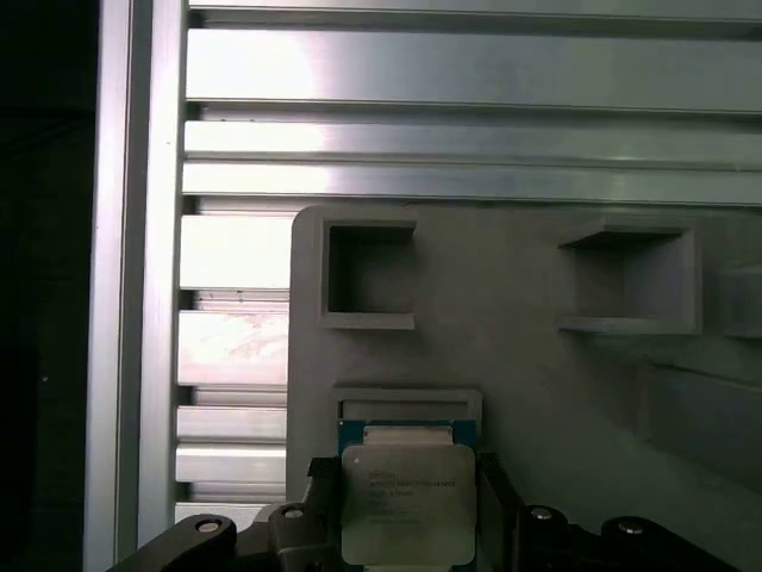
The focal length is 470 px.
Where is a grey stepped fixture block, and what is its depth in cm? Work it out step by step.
Location: (636, 286)
Endpoints: (574, 275), (700, 275)
Size in pixels = 700 - 574 = 126 px
Actual size: about 4.7 cm
Depth = focal length * actual size / size in pixels = 470 * 4.7 / 126 = 17.5 cm
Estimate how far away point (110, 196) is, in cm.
19.7
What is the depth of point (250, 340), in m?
0.197
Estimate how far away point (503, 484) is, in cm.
13.5
